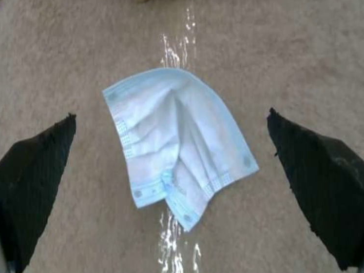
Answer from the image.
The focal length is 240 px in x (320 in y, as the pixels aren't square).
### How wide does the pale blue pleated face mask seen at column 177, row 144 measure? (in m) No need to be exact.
Roughly 0.10 m.

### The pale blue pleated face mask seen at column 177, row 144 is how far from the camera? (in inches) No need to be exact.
That's 9 in.

